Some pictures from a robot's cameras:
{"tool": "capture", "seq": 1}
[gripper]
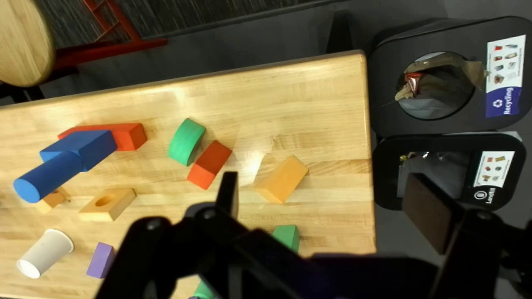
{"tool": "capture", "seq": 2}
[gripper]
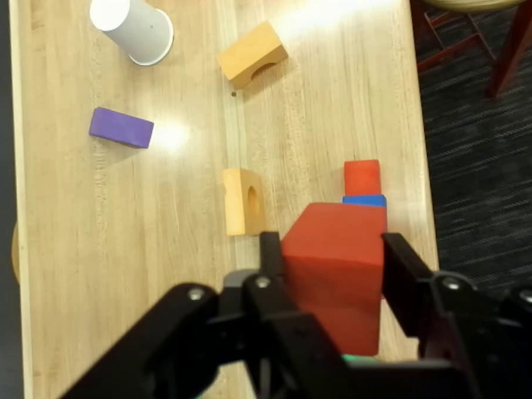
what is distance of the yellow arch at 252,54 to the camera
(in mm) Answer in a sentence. In this image, the depth of the yellow arch at 252,54 is roughly 515 millimeters.
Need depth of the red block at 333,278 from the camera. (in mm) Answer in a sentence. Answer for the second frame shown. The range from the camera to the red block at 333,278 is 144 millimeters.
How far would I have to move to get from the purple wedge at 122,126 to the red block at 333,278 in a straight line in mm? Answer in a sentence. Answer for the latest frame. A straight line from the purple wedge at 122,126 to the red block at 333,278 would be 500 millimeters long.
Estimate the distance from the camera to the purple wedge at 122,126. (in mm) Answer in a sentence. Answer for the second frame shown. The range from the camera to the purple wedge at 122,126 is 580 millimeters.
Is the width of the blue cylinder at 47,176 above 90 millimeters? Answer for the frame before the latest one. no
